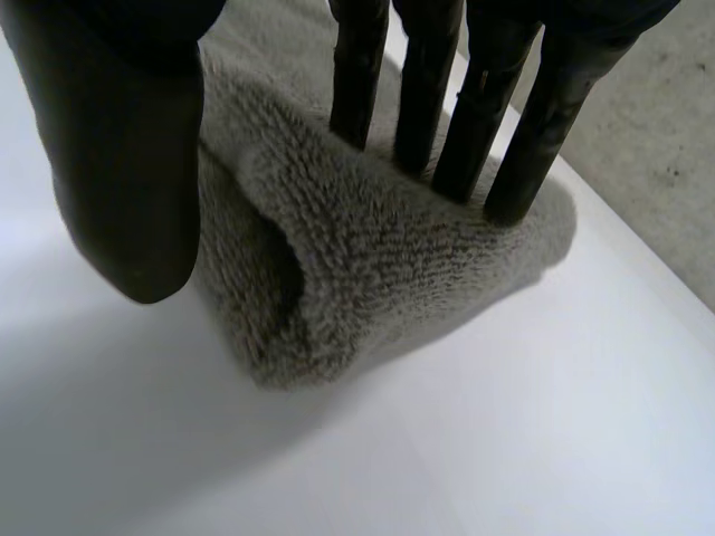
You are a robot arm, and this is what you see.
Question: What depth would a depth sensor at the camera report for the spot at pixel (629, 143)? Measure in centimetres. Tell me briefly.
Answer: Around 54.7 cm.

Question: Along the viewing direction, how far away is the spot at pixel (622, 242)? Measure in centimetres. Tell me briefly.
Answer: Somewhere near 50.3 cm.

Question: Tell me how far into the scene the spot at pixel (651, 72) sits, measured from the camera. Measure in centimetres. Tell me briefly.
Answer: About 51.9 cm from the camera.

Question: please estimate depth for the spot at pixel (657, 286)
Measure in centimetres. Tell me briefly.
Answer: 47.0 cm, roughly.

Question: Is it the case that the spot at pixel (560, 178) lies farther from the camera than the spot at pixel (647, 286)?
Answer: yes

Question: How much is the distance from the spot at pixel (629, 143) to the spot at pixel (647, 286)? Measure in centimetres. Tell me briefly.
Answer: Around 20.4 cm.

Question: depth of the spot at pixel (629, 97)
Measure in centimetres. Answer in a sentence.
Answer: The camera is 53.7 cm from the spot at pixel (629, 97).

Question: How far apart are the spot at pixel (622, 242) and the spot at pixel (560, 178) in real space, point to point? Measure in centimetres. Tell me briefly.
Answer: Just about 10.4 cm.

